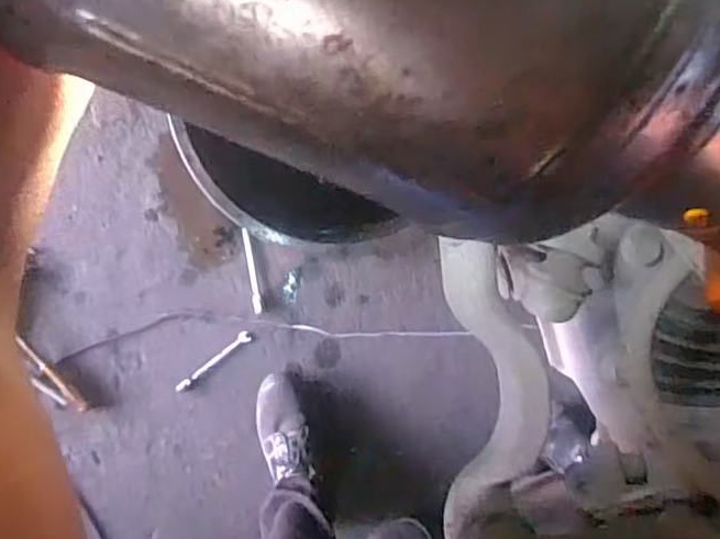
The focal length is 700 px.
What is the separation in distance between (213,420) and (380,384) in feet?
1.07

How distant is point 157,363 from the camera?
4.393 feet

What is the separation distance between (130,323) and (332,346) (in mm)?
388

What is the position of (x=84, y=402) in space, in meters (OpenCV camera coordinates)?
(-0.513, 0.248, 1.315)

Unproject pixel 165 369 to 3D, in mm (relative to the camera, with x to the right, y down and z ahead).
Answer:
(-368, 189, 1337)

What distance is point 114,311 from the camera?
1333mm

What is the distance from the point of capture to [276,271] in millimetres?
1383

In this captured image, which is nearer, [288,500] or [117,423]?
[288,500]

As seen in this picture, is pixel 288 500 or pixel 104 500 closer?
pixel 288 500

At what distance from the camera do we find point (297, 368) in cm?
136.9

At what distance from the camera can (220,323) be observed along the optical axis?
4.451 ft

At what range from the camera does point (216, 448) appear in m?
1.34

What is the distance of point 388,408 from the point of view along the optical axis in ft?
4.53

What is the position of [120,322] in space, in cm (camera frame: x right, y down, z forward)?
(-45.4, 10.0, 133.9)

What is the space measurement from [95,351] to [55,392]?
98 millimetres

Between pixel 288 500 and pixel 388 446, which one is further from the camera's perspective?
pixel 388 446

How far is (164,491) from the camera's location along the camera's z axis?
1326mm

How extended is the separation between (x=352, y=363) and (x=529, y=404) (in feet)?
3.43

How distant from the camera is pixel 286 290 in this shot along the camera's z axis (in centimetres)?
138.3

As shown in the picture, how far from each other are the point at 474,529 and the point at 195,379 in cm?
104.9

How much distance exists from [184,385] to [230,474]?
0.19 meters
